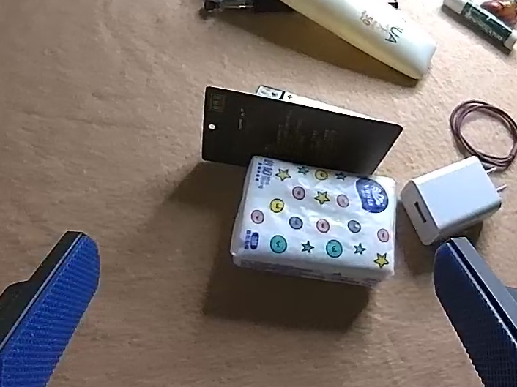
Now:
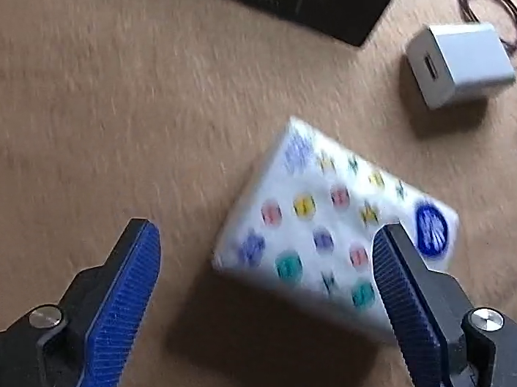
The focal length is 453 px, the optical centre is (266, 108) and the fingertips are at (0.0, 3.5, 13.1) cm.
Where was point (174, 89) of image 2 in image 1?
[208, 269]
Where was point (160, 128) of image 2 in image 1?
[202, 300]
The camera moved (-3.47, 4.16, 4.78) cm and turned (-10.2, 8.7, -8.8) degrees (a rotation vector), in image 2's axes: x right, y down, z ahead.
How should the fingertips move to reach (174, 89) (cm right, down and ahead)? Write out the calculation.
Match in image 1: (208, 269)
Lens distortion: too large to triangulate
Depth ≈ 16.9 cm
Right of the camera = (x - centre x) · depth / focal length = (174 - 266) · 16.9 / 453 = -3.4 cm
Down from the camera = (y - centre y) · depth / focal length = (89 - 108) · 16.9 / 453 = -0.7 cm
Offset = (right, down, depth) - fingertips = (-3.4, -0.7, 16.9) - (0.0, 3.5, 13.1) = (-3.4, -4.2, 3.8) cm
Would closing now pinch that exact spot? no
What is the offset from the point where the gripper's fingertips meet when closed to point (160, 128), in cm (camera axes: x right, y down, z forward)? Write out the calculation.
Match in image 1: (202, 300)
Lens distortion: too large to triangulate
Depth ≈ 16.1 cm
Right of the camera = (x - centre x) · depth / focal length = (160 - 266) · 16.1 / 453 = -3.8 cm
Down from the camera = (y - centre y) · depth / focal length = (128 - 108) · 16.1 / 453 = 0.7 cm
Offset = (right, down, depth) - fingertips = (-3.8, 0.7, 16.1) - (0.0, 3.5, 13.1) = (-3.8, -2.8, 3.0) cm
Would closing now pinch that exact spot? no
